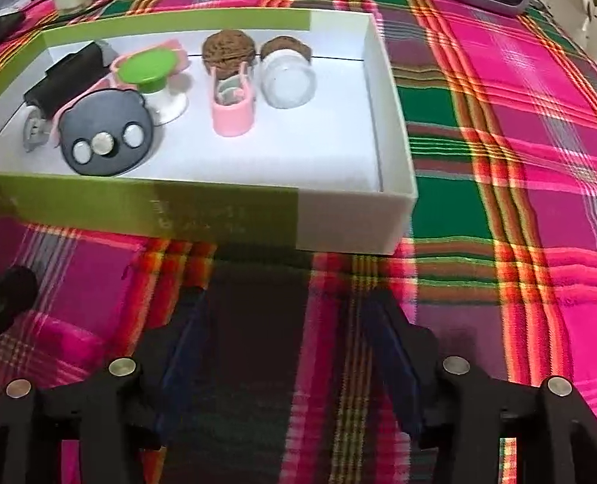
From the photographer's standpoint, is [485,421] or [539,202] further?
[539,202]

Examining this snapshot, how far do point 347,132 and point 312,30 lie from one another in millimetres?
79

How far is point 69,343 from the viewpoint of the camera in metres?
0.115

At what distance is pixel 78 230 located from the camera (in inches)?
5.53

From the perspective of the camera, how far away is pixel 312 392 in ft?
0.368

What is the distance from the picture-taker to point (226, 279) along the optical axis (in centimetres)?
13.3

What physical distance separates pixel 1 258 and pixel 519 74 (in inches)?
13.85

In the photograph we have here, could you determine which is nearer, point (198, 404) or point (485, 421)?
point (485, 421)

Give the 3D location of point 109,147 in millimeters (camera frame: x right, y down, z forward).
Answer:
(-83, -40, 142)

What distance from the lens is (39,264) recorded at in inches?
5.17

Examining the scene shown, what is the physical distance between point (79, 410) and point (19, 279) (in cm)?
8.1

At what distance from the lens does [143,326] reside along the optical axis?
122 millimetres

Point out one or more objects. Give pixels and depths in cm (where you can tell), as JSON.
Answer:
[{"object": "clear jar", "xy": [287, 79]}, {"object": "green-walled cardboard tray", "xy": [167, 208], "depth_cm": 12.1}]

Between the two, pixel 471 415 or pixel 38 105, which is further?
pixel 38 105

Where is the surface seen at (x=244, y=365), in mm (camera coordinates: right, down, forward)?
(-18, 41, 117)

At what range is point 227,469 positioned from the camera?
9.7 centimetres

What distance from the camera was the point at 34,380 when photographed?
105mm

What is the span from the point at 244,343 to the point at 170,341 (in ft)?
0.124
